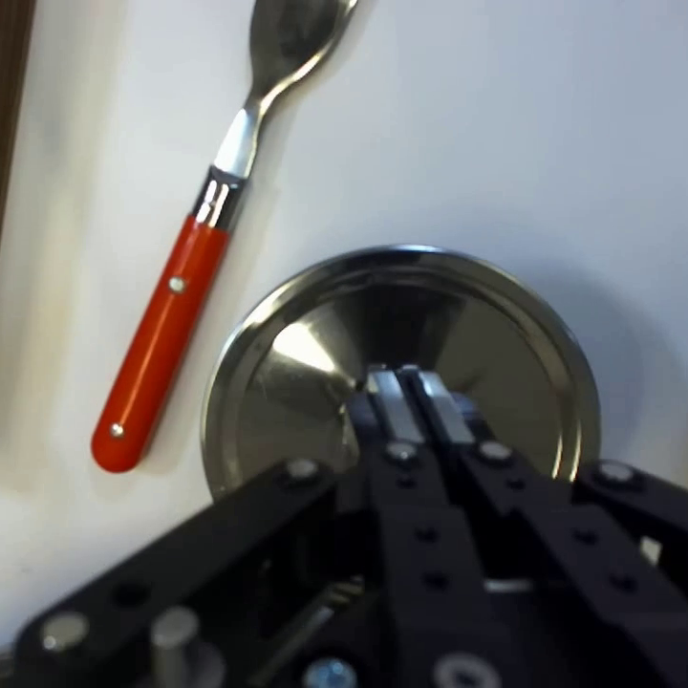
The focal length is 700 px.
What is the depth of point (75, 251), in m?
0.222
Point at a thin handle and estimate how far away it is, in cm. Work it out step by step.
Location: (169, 321)
Opposite edges: (108, 470), (207, 225)
Size in the image = √((207 - 108)² + (470 - 225)²) = 264 px
Actual size ≈ 8.4 cm
Distance = focal length × actual size / size in the image = 700 × 8.4 / 264 = 22.3 cm
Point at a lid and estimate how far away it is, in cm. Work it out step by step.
Location: (394, 307)
Opposite edges: (214, 376), (584, 356)
Size in the image = √((584 - 214)² + (376 - 356)²) = 371 px
Actual size ≈ 9.3 cm
Distance = focal length × actual size / size in the image = 700 × 9.3 / 371 = 17.5 cm
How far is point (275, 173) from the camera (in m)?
0.202
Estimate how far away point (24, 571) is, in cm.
25.6
